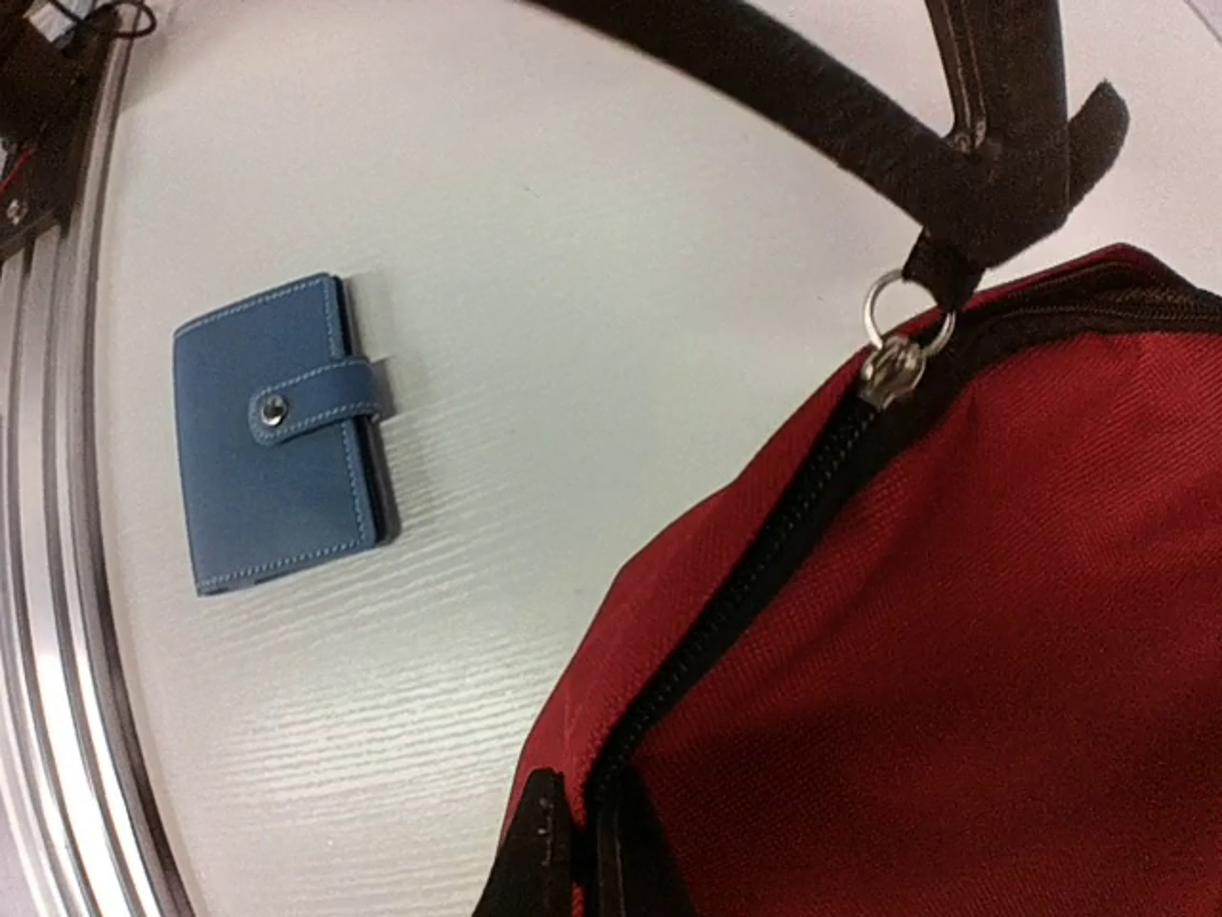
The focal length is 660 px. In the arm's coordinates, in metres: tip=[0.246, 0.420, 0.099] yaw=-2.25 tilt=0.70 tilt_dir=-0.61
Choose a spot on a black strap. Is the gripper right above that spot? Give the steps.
Black strap: pixel (841, 106)
Going straight down, the gripper lands at: (611, 789)
Error right in the picture ≈ 0.027 m
Error up in the picture ≈ 0.077 m
Picture right, in the arm's axes = (cos(yaw), sin(yaw)) = (cos(-2.25), sin(-2.25)) = (-0.628, -0.778)
Picture up, in the arm's axes = (-sin(yaw), cos(yaw)) = (0.778, -0.628)
Move = error right * picture right + error up * picture up = 0.027 * (-0.628, -0.778) + 0.077 * (0.778, -0.628) = (0.043, -0.069) m
New position = tip + move = (0.246, 0.420) + (0.043, -0.069) = (0.289, 0.351) m
Distance to move = sqrt(0.043^2 + (-0.069)^2) = 0.081 m
Lined up (within 0.02 m)? 0.081 >= 0.02, so no
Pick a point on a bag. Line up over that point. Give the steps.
Bag: pixel (955, 633)
Going straight down, the gripper lands at: (611, 789)
Error right in the picture ≈ 0.083 m
Error up in the picture ≈ 0.020 m
Picture right, in the arm's axes = (cos(yaw), sin(yaw)) = (cos(-2.25), sin(-2.25)) = (-0.628, -0.778)
Picture up, in the arm's axes = (-sin(yaw), cos(yaw)) = (0.778, -0.628)
Move = error right * picture right + error up * picture up = 0.083 * (-0.628, -0.778) + 0.020 * (0.778, -0.628) = (-0.037, -0.077) m
New position = tip + move = (0.246, 0.420) + (-0.037, -0.077) = (0.209, 0.343) m
Distance to move = sqrt((-0.037)^2 + (-0.077)^2) = 0.085 m
Lined up before the move (within 0.02 m)? 0.085 >= 0.02, so no
